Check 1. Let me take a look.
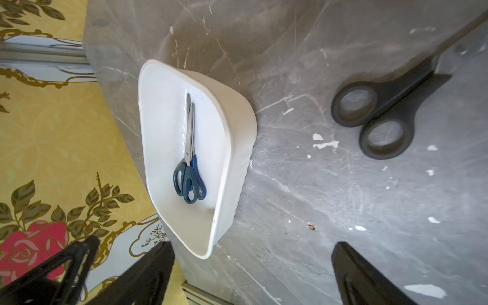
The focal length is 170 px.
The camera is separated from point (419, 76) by 0.115m.
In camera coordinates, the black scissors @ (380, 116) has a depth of 0.134m.
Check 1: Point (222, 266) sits 0.356m from the camera.
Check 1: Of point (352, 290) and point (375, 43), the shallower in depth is point (352, 290).
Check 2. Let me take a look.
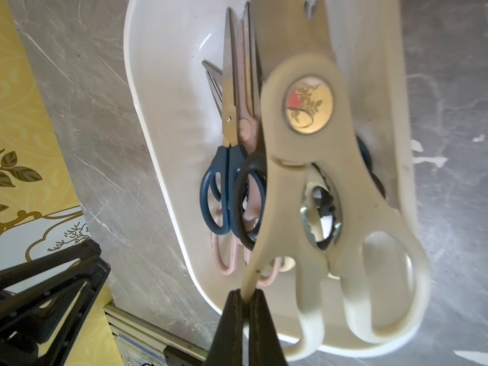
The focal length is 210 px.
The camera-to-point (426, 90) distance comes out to 0.132m.
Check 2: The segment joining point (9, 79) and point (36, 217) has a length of 0.232m.
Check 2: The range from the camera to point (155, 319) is 0.373m.
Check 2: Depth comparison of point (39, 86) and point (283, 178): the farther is point (39, 86).
